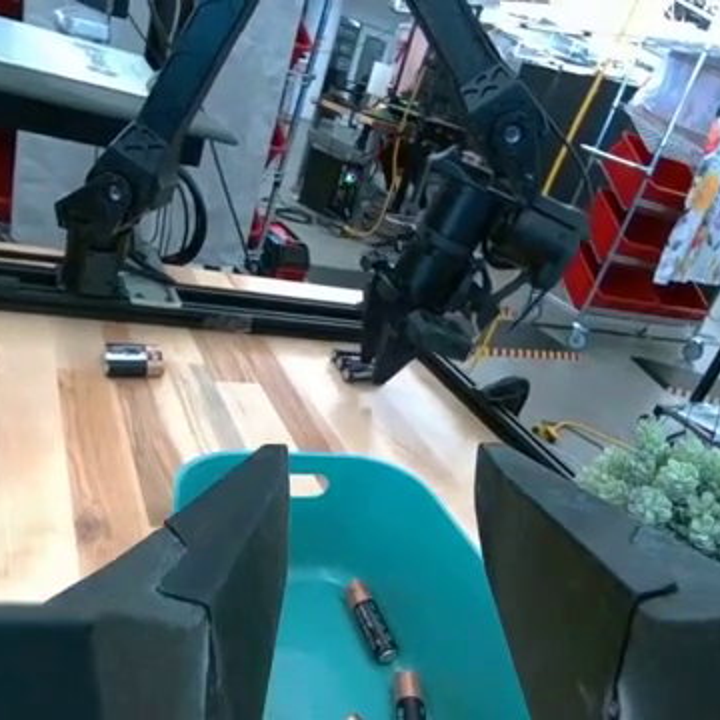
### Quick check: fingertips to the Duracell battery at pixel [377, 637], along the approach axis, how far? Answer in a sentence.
Along where the gripper points, the separation between its tips and the Duracell battery at pixel [377, 637] is 17.8 centimeters.

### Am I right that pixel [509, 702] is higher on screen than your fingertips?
No.

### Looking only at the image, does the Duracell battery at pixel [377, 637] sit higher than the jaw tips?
No.

